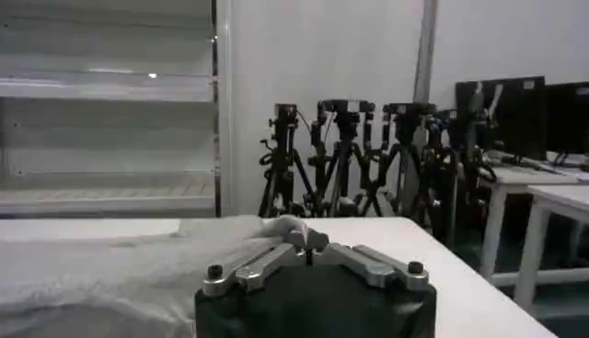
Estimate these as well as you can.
pixel <116, 116> observed depth (cm): 131
pixel <550, 254> vs pixel <271, 169> depth delta (cm): 52
closer to viewer pixel <238, 92> vs pixel <170, 40>: pixel <170, 40>
pixel <141, 146> distance to camera (cm): 136
pixel <58, 78> depth (cm): 127
pixel <141, 146> ↔ pixel <58, 78> distance (cm): 43
distance pixel <271, 169> to pixel <550, 254> (cm): 170
